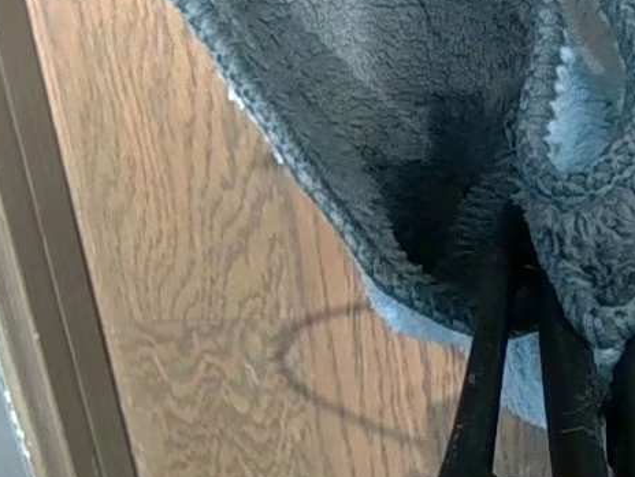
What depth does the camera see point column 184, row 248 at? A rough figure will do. about 53 cm
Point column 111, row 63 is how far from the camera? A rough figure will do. about 49 cm
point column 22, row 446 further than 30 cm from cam yes
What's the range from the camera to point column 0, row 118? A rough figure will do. about 47 cm
